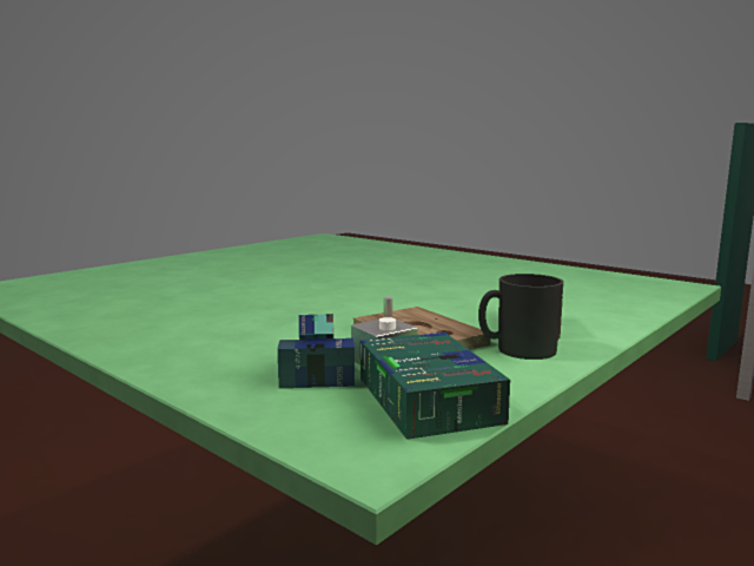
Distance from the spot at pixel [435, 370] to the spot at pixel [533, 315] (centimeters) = 21.1
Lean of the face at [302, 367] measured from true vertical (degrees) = 0
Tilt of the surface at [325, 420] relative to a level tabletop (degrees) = 0
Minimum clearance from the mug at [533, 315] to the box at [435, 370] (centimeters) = 7.7
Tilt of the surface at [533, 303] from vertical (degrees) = 1
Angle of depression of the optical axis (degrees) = 13
